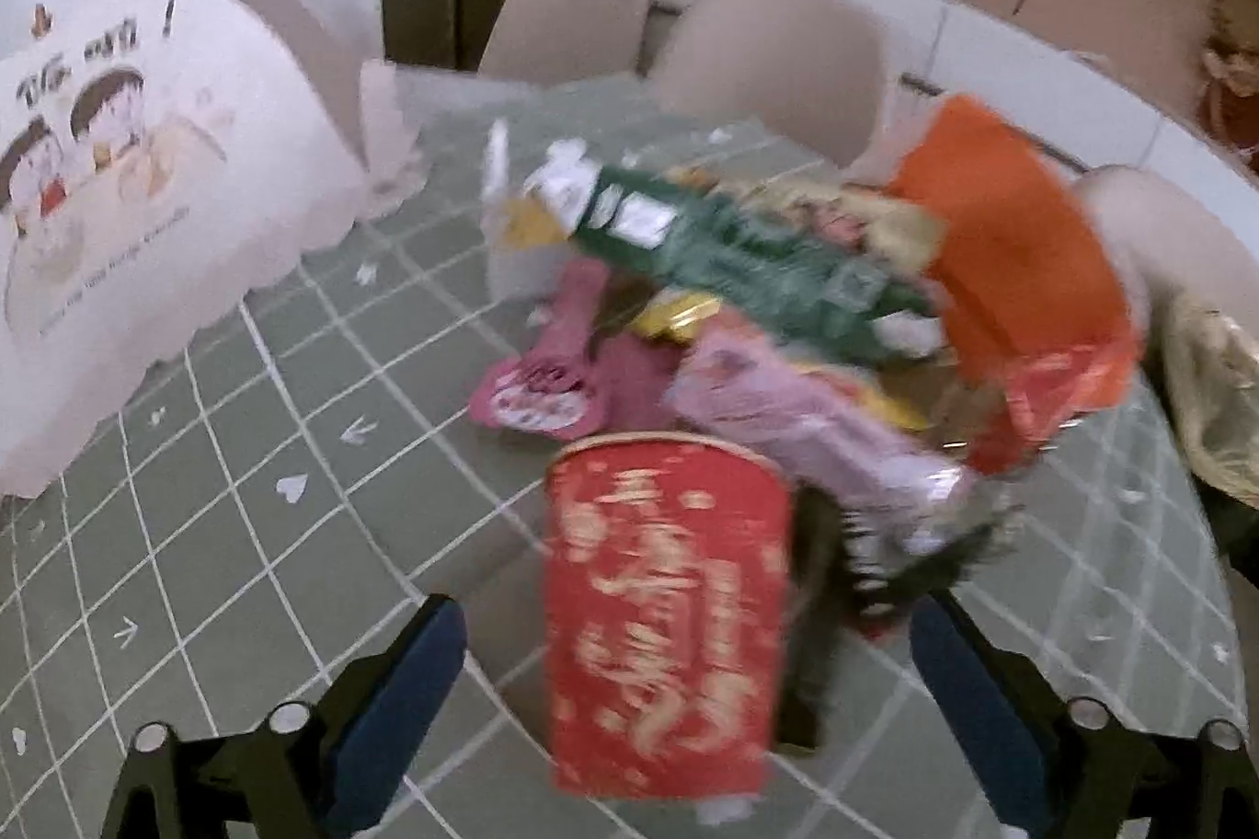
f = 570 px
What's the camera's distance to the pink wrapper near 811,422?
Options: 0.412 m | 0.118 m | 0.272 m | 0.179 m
0.179 m
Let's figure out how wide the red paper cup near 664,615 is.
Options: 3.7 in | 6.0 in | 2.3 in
2.3 in
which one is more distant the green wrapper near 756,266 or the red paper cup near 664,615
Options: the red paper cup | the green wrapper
the green wrapper
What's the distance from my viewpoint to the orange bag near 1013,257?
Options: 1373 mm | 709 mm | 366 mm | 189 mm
189 mm
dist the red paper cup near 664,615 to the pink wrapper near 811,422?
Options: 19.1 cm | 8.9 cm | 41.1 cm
8.9 cm
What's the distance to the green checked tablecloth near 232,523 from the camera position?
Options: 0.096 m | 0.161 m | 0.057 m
0.161 m
